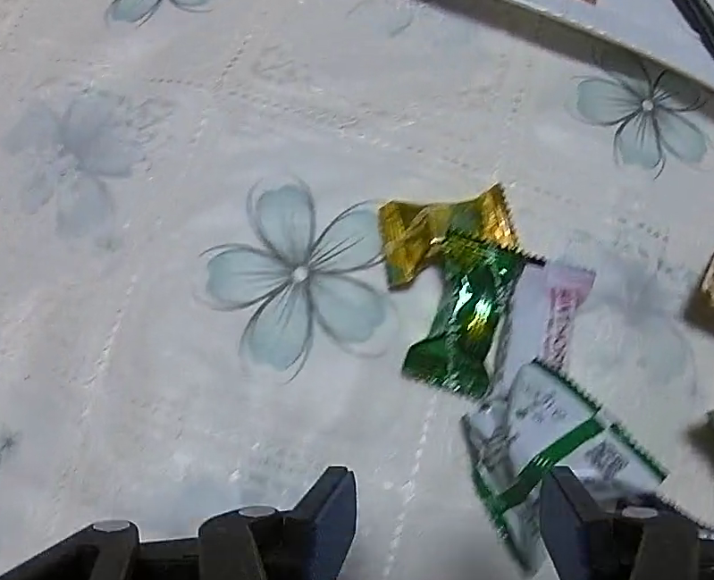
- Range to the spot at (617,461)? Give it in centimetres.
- 20.3 centimetres
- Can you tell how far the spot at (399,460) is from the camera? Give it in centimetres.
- 24.2 centimetres
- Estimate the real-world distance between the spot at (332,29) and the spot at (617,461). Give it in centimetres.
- 22.7 centimetres
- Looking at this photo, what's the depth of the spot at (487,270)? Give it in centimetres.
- 25.0 centimetres
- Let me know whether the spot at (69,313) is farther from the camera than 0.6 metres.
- No
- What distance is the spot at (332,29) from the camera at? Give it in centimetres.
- 30.0 centimetres
